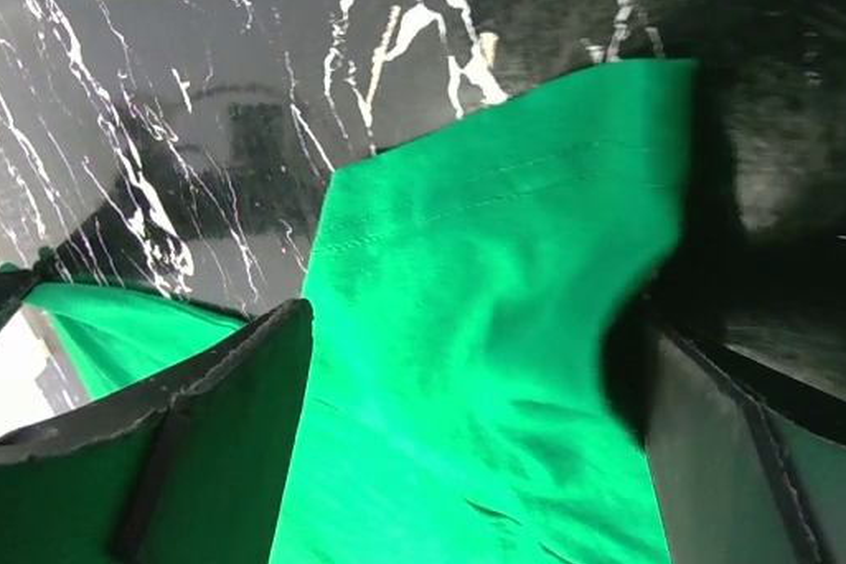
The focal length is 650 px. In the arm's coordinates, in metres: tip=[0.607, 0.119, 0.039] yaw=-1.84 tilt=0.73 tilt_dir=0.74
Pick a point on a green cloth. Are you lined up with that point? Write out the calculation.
Green cloth: pixel (469, 480)
Spot straight below the gripper: (505, 281)
Error right in the picture ~ -0.018 m
Error up in the picture ~ -0.092 m
Picture right, in the arm's axes = (cos(yaw), sin(yaw)) = (cos(-1.84), sin(-1.84)) = (-0.266, -0.964)
Picture up, in the arm's axes = (-sin(yaw), cos(yaw)) = (0.964, -0.266)
Move = error right * picture right + error up * picture up = -0.018 * (-0.266, -0.964) + (-0.092) * (0.964, -0.266) = (-0.084, 0.042) m
Goal = tip + move = (0.607, 0.119) + (-0.084, 0.042) = (0.523, 0.161) m
Length of the move = sqrt((-0.084)**2 + 0.042**2) = 0.094 m
Lined up (within 0.02 m)? 0.094 >= 0.02, so no
